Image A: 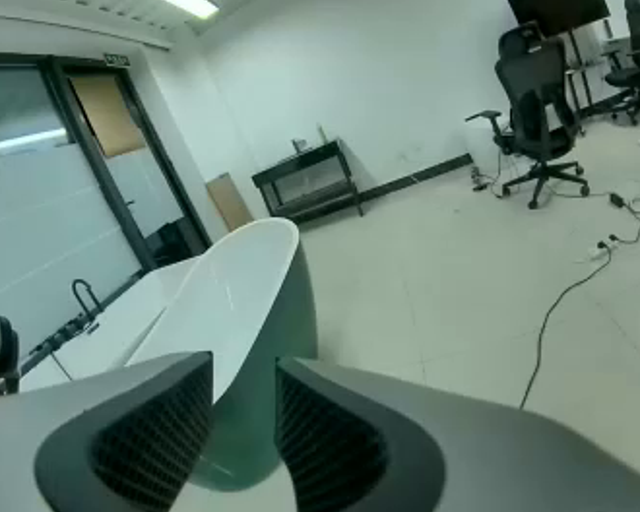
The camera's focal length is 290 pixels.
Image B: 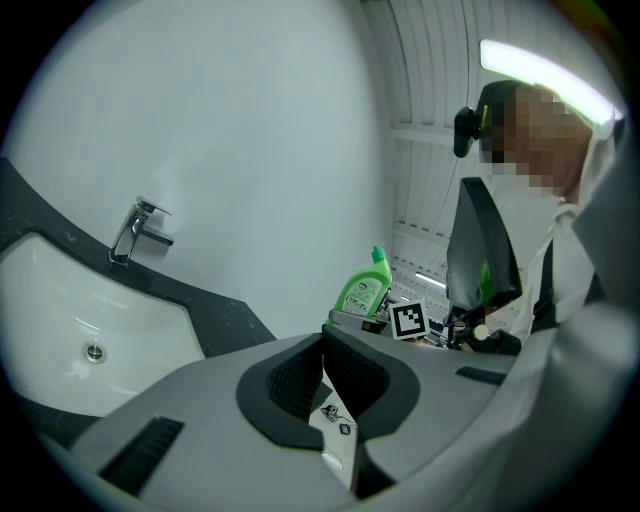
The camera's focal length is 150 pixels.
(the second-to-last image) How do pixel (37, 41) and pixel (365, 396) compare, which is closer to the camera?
pixel (365, 396)
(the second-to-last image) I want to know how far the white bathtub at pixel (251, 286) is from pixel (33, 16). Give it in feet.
about 8.3ft
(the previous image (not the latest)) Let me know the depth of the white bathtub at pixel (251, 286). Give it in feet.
about 5.2ft
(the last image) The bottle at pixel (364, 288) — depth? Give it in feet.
about 1.1ft
